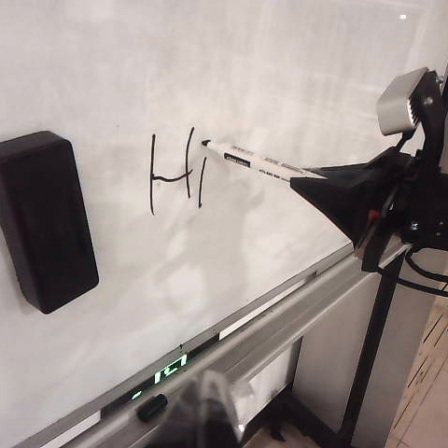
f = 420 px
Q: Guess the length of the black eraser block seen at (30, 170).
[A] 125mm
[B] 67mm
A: A
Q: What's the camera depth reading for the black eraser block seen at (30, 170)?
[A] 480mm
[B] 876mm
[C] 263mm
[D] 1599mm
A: C
